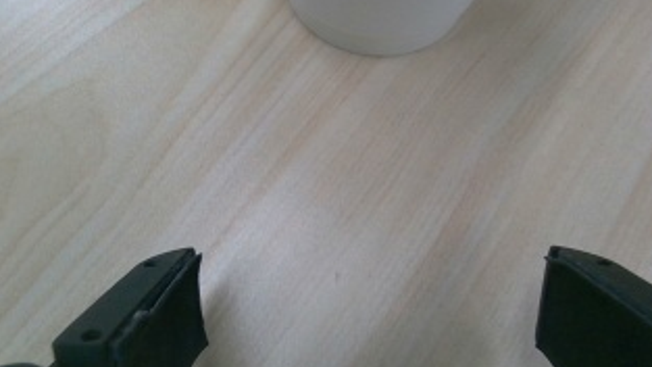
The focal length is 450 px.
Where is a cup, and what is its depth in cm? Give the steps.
Pixel: (382, 19)
Edges: (303, 25), (455, 25)
Apparent size = 455 - 303 = 152 px
Real size ≈ 4.8 cm
Distance = focal length · real size / apparent size = 450 · 4.8 / 152 = 14.2 cm
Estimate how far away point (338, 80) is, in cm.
14.1
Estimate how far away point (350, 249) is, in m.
0.124
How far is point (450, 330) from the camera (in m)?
0.119
